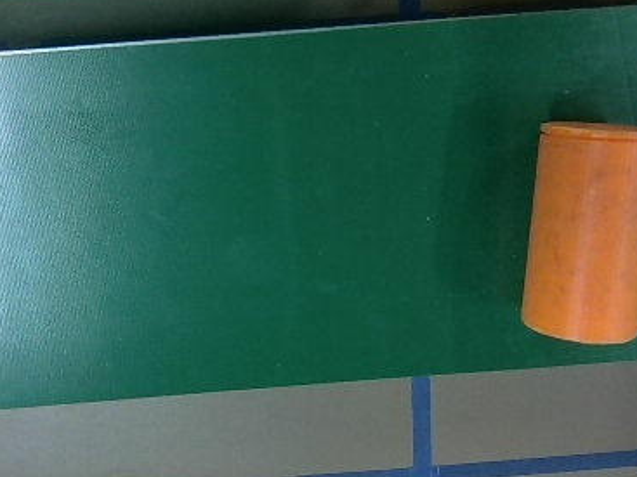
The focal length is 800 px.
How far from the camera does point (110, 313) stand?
13.43 inches

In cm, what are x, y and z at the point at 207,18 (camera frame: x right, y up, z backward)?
(-5.2, 10.3, -38.0)

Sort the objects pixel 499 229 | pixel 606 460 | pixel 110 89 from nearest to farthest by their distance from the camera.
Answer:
1. pixel 110 89
2. pixel 499 229
3. pixel 606 460

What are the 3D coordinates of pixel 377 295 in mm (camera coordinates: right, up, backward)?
(25, -25, -344)

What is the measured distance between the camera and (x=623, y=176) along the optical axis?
0.303 metres

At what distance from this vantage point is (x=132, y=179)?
1.079 ft

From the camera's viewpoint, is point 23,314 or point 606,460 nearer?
point 23,314

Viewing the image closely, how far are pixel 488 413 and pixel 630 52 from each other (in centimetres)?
20.4

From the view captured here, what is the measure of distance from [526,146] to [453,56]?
0.159ft

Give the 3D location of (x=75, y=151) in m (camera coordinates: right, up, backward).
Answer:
(-0.098, 0.035, -0.326)

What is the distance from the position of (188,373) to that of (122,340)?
0.104 ft

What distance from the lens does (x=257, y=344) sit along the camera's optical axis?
346 millimetres

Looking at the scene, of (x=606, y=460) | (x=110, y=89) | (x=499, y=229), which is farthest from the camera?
(x=606, y=460)

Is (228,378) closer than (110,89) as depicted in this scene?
No

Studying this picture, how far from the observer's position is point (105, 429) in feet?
1.404

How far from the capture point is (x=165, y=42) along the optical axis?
0.316 meters

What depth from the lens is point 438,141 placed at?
33.0cm

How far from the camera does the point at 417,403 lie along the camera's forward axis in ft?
1.413

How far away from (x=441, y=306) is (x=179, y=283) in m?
0.113

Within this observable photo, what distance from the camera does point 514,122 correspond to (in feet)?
1.085

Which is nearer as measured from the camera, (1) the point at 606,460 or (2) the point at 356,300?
(2) the point at 356,300

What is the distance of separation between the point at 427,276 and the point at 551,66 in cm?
9.9

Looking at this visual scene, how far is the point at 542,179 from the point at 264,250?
0.116 metres
